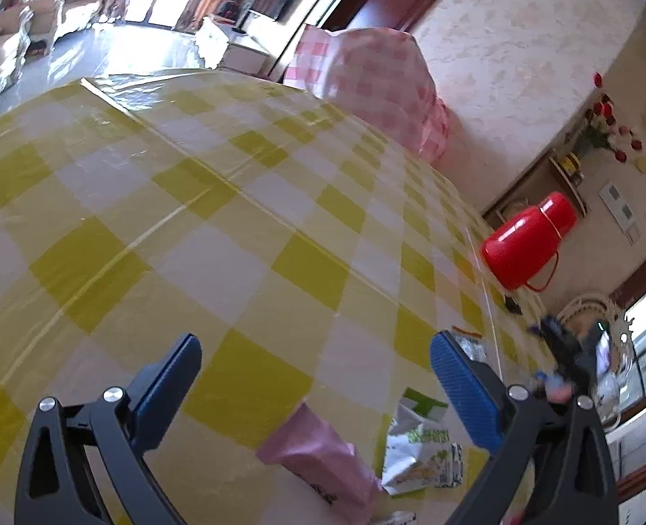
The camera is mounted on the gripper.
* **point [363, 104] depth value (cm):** 90.2
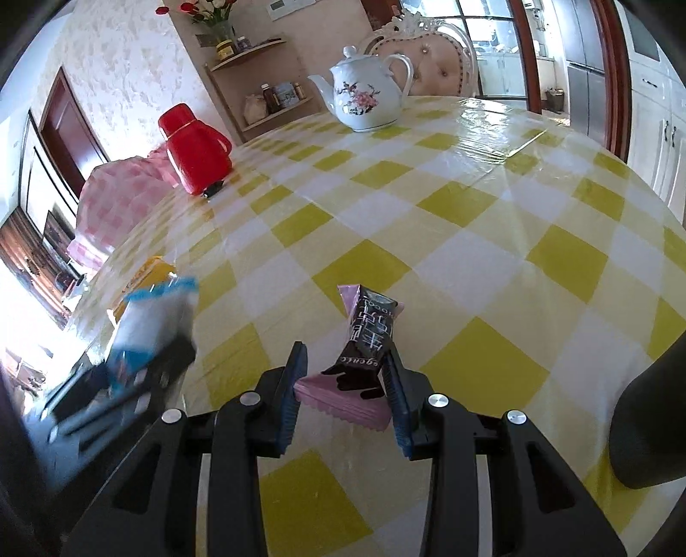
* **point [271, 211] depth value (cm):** 31.1
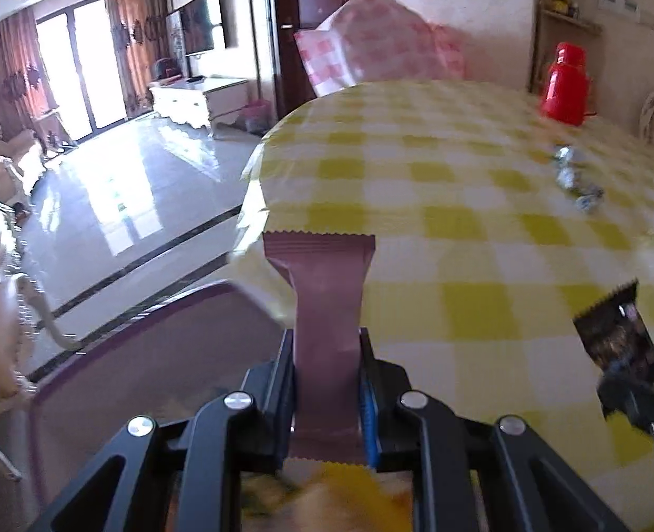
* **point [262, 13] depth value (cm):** 207.9
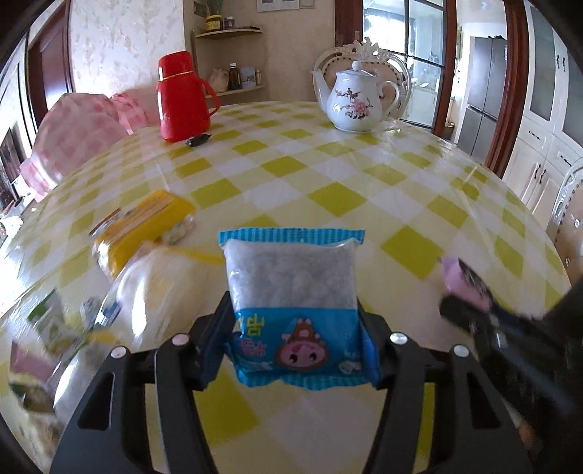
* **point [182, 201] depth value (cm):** 21.3
